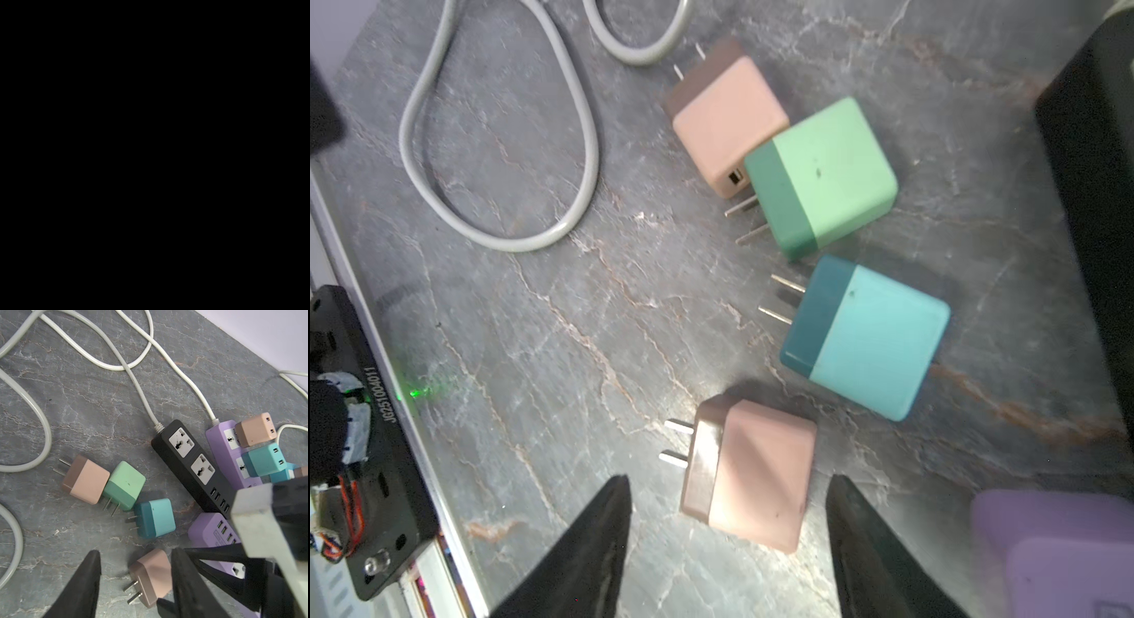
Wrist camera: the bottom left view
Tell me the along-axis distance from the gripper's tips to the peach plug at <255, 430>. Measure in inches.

7.9 in

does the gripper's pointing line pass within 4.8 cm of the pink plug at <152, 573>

No

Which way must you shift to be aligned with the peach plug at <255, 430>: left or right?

Right

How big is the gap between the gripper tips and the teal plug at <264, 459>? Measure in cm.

27.2 cm

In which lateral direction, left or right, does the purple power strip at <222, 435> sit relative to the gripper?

Right

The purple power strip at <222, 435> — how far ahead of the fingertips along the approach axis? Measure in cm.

22.0 cm

